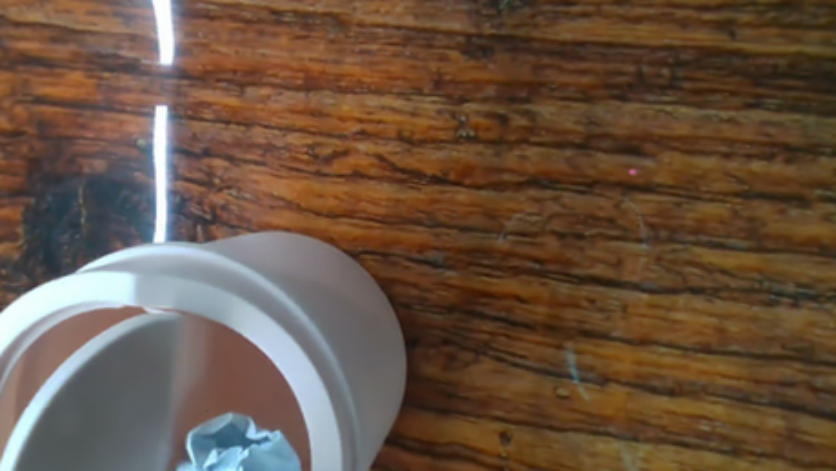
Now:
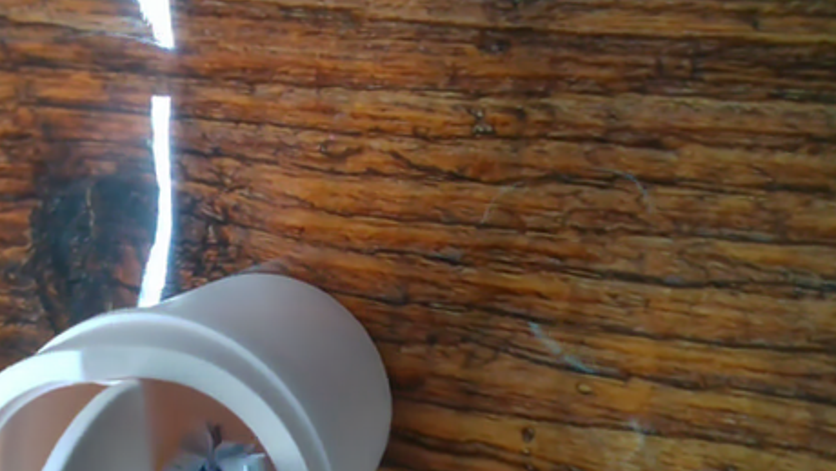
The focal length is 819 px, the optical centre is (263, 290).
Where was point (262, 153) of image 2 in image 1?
[251, 154]
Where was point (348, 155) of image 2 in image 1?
[334, 157]
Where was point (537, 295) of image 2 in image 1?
[516, 299]
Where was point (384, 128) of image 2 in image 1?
[370, 131]
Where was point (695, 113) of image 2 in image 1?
[673, 121]
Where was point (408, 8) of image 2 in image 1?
[395, 14]
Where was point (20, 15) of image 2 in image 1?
[19, 15]
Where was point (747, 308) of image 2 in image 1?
[723, 315]
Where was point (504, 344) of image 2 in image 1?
[484, 347]
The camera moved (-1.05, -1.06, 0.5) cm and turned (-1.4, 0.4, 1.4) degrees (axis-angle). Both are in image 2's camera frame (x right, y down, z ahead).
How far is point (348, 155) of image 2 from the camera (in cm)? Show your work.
In image 1: (334, 157)
Lens distortion: small
Corrected for the turn = (334, 157) rotated by (1.4, -0.4, -1.4) degrees = (325, 135)
Parallax in x = 325 - 348 = -23 px
Pixels from centre = 325 - 263 = 62 px
Depth = (focal length × move right - pixels from centre × move ahead) / parallax = (819 × (-1.05) - 62 × 0.5) / (-23) = (-859.95 - 31) / (-23) = -890.95 / (-23) = 38.7 cm
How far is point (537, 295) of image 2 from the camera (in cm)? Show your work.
In image 1: (516, 299)
Lens distortion: small
Corrected for the turn = (516, 299) rotated by (1.4, -0.4, -1.4) degrees = (510, 273)
Parallax in x = 510 - 537 = -27 px
Pixels from centre = 510 - 263 = 247 px
Depth = (focal length × move right - pixels from centre × move ahead) / parallax = (819 × (-1.05) - 247 × 0.5) / (-27) = (-859.95 - 123.5) / (-27) = -983.45 / (-27) = 36.4 cm
